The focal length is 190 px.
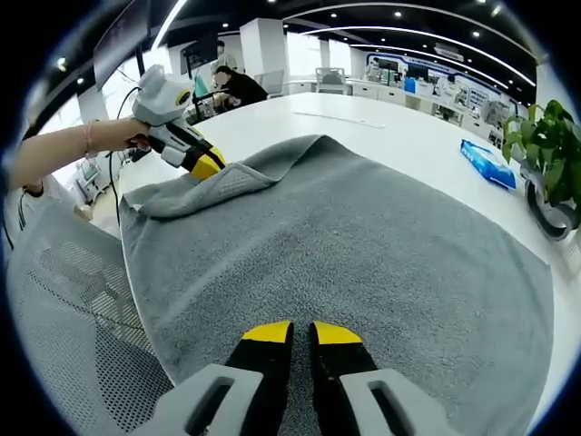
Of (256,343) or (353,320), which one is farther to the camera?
(353,320)

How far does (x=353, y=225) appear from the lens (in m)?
0.178

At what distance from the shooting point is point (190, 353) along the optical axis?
0.314ft

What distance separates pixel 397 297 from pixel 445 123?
0.920 metres

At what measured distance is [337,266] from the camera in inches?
5.82

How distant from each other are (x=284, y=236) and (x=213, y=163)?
150 millimetres

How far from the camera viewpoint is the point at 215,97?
154.4 cm

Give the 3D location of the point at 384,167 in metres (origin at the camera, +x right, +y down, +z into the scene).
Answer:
(0.130, -0.094, 0.257)

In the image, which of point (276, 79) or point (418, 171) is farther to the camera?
point (276, 79)

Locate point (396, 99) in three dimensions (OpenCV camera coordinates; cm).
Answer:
(123.6, -164.4, 175.8)

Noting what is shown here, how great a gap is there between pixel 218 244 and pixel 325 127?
38.2 cm

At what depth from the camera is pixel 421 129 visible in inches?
17.44

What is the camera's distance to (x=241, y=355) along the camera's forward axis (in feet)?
0.225

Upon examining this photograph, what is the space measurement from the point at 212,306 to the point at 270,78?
2.547 m

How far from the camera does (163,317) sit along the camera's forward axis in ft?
0.381

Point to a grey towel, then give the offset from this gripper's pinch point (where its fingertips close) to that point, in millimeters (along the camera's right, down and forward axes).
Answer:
[363,245], offset (46, -42, 32)

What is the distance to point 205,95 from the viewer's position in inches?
52.64

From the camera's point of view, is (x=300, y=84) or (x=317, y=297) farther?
(x=300, y=84)
